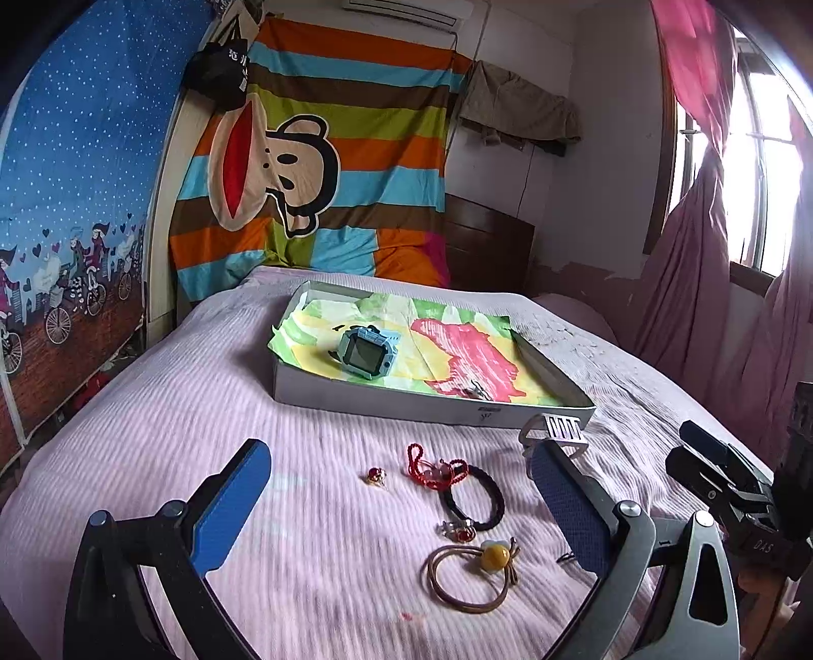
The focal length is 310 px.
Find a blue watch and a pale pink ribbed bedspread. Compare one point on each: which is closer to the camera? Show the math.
Blue watch: at (365, 351), depth: about 29.3 cm
Pale pink ribbed bedspread: at (323, 571), depth: about 12.3 cm
Comparison: 12.3 < 29.3
Answer: pale pink ribbed bedspread
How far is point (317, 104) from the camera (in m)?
1.194
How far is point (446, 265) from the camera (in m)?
1.590
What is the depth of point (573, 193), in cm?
146.6
